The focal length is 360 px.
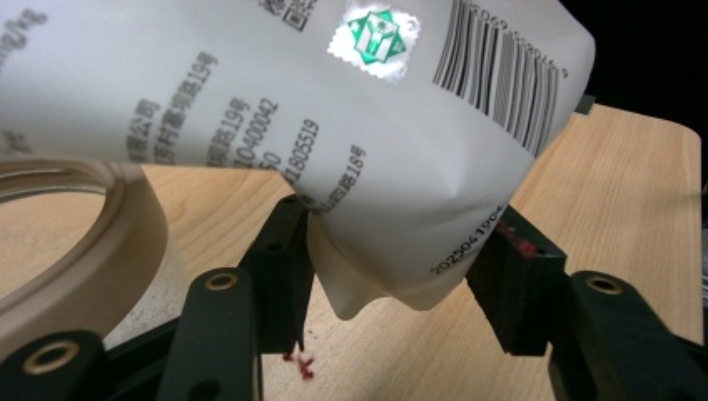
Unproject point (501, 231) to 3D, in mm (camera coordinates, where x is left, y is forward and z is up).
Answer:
(-32, 78, -7)

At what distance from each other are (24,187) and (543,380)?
7.52 inches

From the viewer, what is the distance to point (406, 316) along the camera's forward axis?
0.166m

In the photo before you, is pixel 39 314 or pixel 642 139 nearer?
pixel 39 314

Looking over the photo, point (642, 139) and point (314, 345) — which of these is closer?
point (314, 345)

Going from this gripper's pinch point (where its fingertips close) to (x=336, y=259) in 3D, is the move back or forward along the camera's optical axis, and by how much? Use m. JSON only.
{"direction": "back", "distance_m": 0.033}

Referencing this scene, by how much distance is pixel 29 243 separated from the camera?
0.199 m

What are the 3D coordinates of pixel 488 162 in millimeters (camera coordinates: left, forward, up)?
(-23, 62, 7)

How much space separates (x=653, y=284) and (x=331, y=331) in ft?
0.541

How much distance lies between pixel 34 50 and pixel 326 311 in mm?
145

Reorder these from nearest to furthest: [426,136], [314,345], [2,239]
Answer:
[426,136], [314,345], [2,239]

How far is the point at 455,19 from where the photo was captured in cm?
5.7

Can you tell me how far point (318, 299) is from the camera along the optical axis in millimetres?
173

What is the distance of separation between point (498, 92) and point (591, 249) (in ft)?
0.603

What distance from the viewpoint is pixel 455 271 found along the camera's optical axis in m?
0.077

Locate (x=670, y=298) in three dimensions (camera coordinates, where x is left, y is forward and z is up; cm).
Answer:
(-15.5, 17.7, -4.8)

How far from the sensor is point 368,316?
0.166 metres

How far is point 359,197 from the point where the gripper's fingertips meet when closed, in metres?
0.059

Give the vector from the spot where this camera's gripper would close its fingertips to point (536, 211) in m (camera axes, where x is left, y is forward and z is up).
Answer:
(-0.104, 0.112, 0.001)

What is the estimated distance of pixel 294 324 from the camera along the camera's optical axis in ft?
0.240

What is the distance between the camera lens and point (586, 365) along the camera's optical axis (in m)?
0.062

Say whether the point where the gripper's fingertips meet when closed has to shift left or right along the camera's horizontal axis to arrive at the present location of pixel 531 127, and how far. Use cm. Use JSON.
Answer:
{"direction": "right", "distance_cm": 2.2}

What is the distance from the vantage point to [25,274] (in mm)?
183

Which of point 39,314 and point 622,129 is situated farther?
point 622,129

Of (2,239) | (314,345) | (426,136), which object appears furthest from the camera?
(2,239)

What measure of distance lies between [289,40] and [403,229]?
3.5 cm

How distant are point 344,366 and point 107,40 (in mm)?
138
